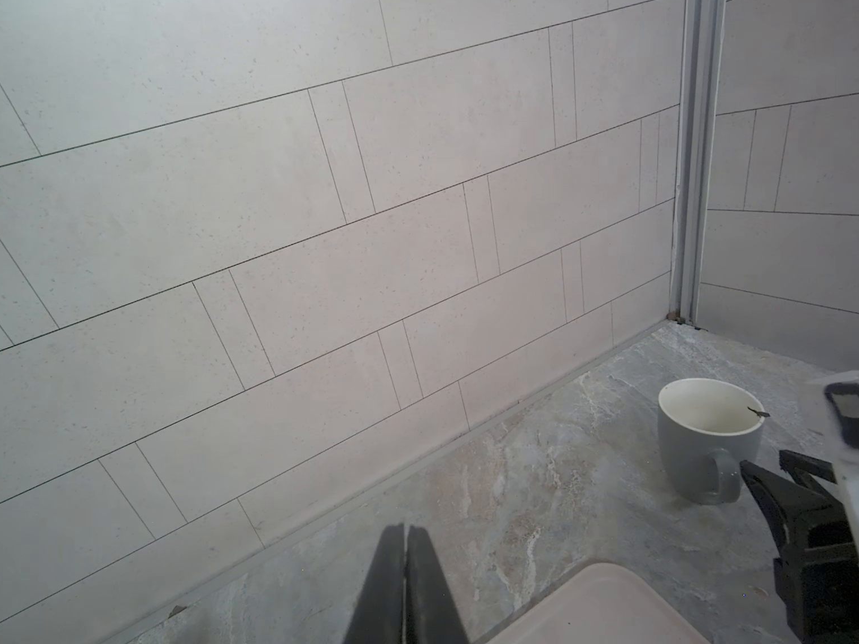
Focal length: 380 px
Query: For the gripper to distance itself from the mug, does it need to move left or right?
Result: left
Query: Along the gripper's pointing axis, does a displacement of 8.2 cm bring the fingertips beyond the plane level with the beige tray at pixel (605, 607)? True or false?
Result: false
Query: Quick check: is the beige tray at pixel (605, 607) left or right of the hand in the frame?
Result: right
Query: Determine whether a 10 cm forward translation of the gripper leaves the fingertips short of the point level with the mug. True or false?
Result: true
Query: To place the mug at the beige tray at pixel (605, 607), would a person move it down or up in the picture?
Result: down
